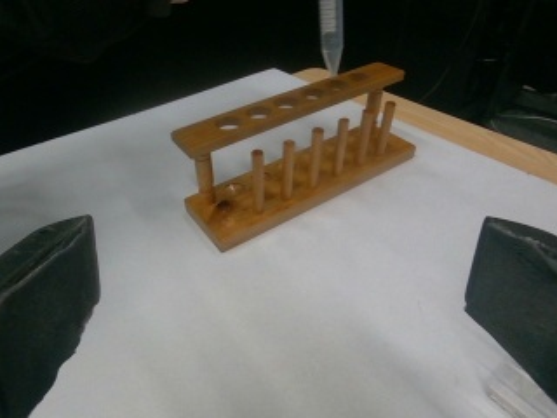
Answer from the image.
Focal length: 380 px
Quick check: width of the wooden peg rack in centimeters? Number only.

10.3

